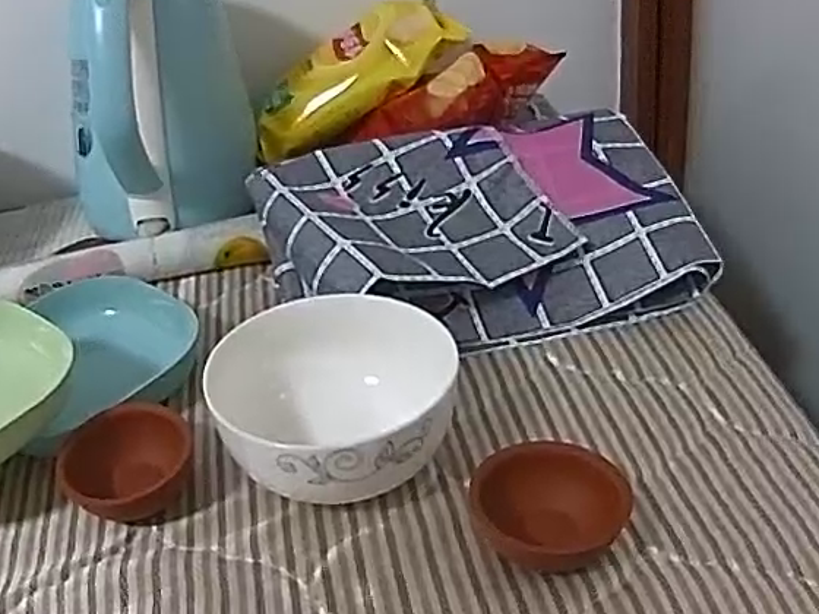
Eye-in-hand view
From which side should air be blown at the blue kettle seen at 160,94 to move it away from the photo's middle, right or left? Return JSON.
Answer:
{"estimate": "right"}
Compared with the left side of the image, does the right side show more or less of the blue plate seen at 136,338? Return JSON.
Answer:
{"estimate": "less"}
